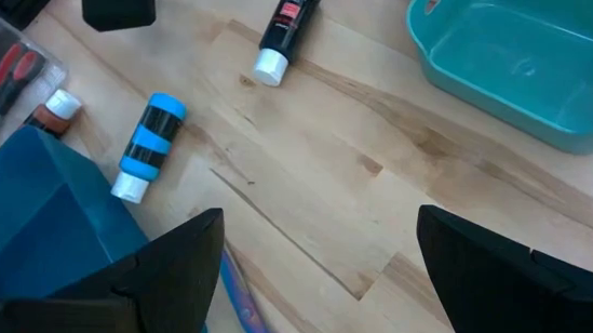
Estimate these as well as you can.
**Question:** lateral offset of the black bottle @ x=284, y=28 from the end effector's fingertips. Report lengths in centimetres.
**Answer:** Roughly 2.0cm left for the black bottle @ x=284, y=28.

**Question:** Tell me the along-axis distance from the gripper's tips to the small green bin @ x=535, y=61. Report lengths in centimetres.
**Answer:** Approximately 16.7cm.

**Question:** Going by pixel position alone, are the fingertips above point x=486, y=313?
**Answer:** Yes.

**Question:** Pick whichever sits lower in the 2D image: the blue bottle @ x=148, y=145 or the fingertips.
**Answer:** The fingertips are lower in the 2D image.

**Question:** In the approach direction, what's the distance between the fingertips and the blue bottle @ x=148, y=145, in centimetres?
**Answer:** Around 19.9cm forward.

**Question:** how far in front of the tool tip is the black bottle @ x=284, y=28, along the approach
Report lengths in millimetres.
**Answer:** Still 227mm.

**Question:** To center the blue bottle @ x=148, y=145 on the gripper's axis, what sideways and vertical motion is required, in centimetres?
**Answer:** Go 14.0cm left and 3.6cm down.

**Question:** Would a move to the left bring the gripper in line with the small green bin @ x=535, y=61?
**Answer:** no

